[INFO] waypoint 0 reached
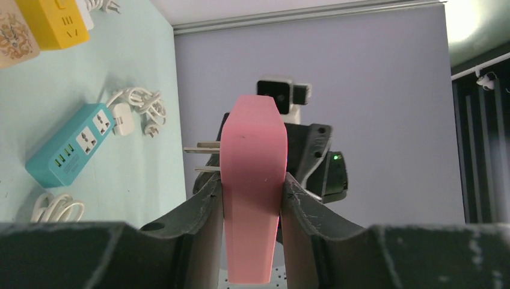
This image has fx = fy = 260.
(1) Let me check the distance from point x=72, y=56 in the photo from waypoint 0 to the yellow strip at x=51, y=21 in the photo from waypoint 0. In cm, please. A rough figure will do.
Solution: Around 17 cm.
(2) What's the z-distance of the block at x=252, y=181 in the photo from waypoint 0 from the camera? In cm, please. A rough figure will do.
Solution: Roughly 12 cm from the viewpoint.
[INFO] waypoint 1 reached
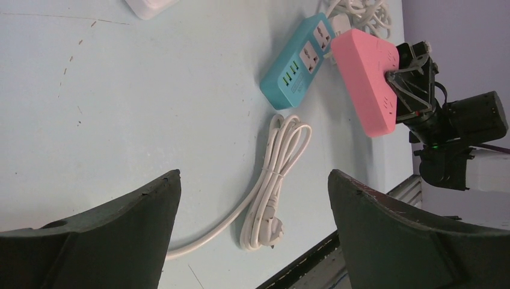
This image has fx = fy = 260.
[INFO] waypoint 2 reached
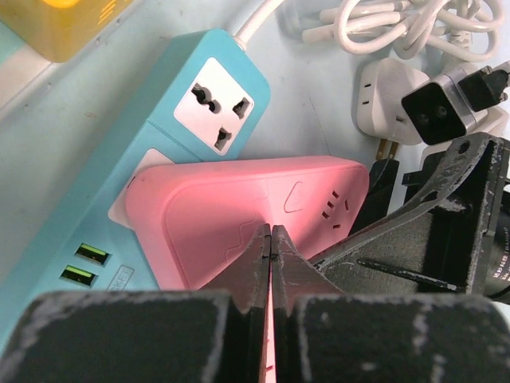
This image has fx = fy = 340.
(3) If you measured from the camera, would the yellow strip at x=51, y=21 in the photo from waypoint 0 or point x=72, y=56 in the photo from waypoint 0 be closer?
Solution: Pretty sure it's the yellow strip at x=51, y=21 in the photo from waypoint 0.
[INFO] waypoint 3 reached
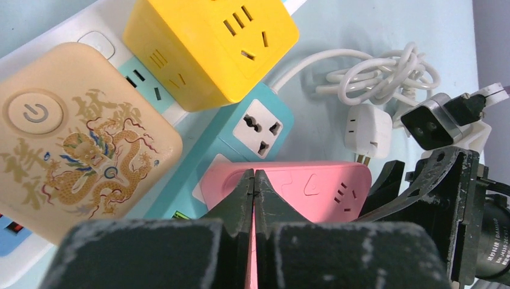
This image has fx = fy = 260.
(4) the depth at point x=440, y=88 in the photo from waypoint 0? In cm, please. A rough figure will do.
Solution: It's about 87 cm away.
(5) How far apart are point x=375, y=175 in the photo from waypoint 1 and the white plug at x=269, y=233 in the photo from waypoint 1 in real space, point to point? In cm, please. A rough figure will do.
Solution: Approximately 37 cm.
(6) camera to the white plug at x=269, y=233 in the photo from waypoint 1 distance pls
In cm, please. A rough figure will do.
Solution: Estimated at 29 cm.
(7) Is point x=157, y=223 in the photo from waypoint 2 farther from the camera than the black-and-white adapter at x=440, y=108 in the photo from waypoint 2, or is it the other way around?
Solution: The farther one is the black-and-white adapter at x=440, y=108 in the photo from waypoint 2.
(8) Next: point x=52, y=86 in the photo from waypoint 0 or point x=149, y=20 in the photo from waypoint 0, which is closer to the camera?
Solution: That would be point x=52, y=86 in the photo from waypoint 0.
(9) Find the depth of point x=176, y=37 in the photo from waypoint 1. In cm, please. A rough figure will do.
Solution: 26 cm.
